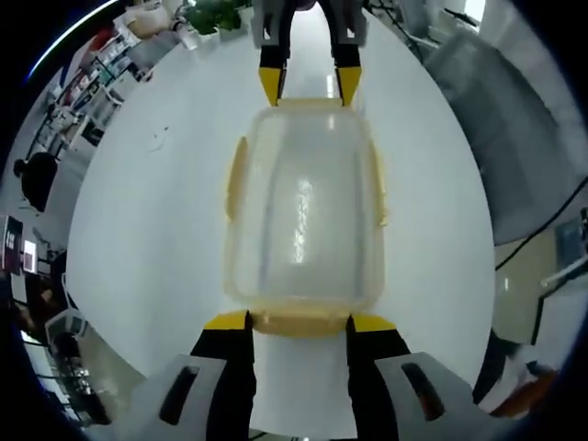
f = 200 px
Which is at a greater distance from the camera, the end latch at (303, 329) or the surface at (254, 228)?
the surface at (254, 228)
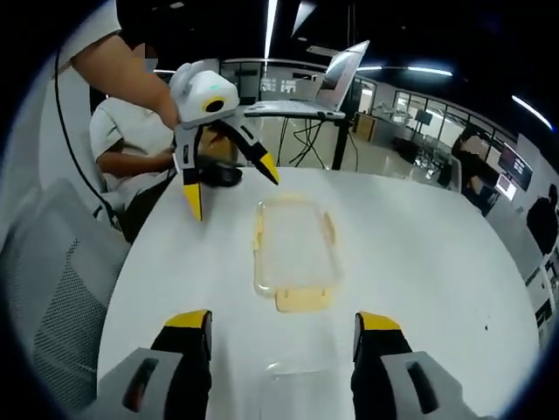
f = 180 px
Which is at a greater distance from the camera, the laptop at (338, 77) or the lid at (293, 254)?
the laptop
